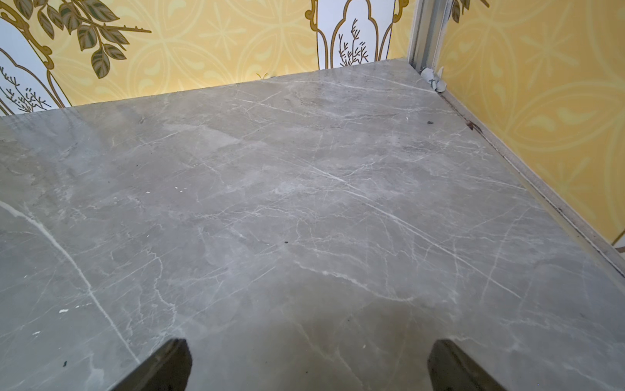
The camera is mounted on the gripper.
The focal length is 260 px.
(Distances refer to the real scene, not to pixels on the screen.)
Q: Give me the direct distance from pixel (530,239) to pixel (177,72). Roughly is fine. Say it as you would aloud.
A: five hundred thirteen millimetres
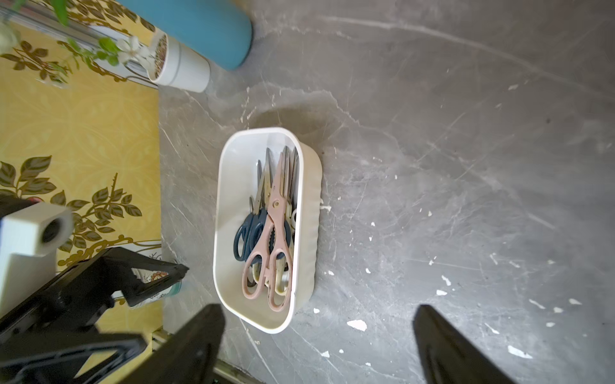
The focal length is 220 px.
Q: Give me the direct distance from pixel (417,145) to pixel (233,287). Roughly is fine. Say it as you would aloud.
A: three hundred twenty-six millimetres
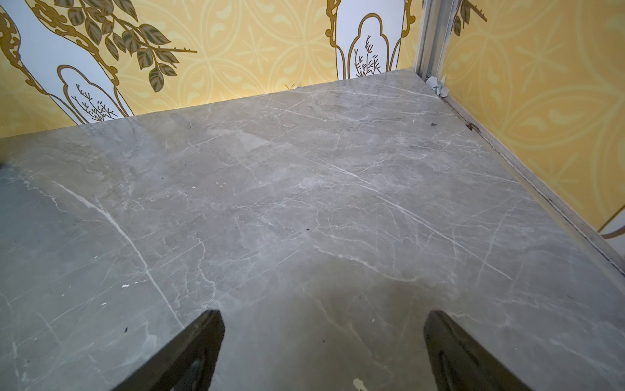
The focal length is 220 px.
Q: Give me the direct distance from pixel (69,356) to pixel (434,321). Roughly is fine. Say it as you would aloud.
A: two hundred fifty-four millimetres
